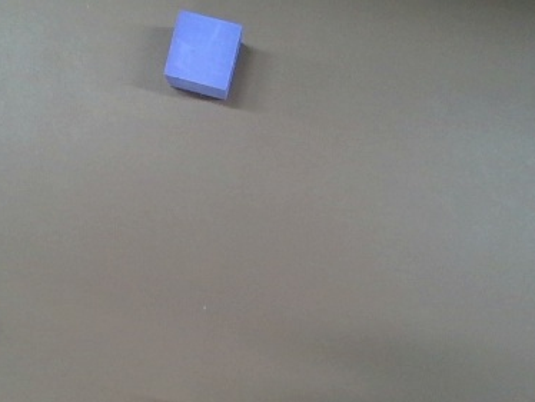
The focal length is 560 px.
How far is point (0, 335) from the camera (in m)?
0.598
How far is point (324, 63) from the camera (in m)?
0.556
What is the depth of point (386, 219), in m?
0.567
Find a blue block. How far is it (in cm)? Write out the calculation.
Position in the image: (205, 50)
Edge pixels: (171, 47), (235, 63)
Span in pixels = √((235 − 171)² + (63 − 47)²) = 66 px
Real span ≈ 5.9 cm
Depth = focal length × real span ÷ span in pixels = 560 × 5.9 ÷ 66 = 50.1 cm
